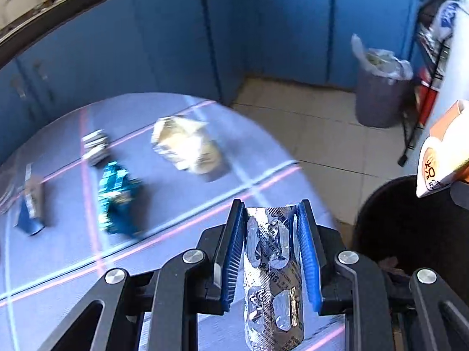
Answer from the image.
<question>With sorted(objs, key=lambda o: o.x), would the bin located at [410, 226] appear before or after a detection at the image's centre column?
A) after
B) before</question>
<answer>A</answer>
<question>Looking at a see-through print of this image from the printed side, is the silver pill blister pack to the left or right of the cup?
A) left
B) right</question>
<answer>A</answer>
<question>In OpenGL-style texture coordinates with v = 0 at the bottom of the image, which has the smaller v, the silver pill blister pack or the small foil wrapper located at [94, 144]?
A) the small foil wrapper
B) the silver pill blister pack</question>
<answer>B</answer>
<question>To switch this shot from landscape to portrait, suppose you rotate it a quarter turn to the left, counterclockwise. Would the blue wrapper located at [116, 196] then sit above or below the silver pill blister pack?
A) below
B) above</question>
<answer>A</answer>
<question>Suppose the cup is rotated so it points at the blue wrapper located at [116, 196]. Does it then point left or right in the camera's view?
A) right
B) left</question>
<answer>B</answer>
<question>Assuming identical actual sizes, which would cover fewer pixels: the cup or the small foil wrapper located at [94, 144]?
A) the cup
B) the small foil wrapper</question>
<answer>B</answer>
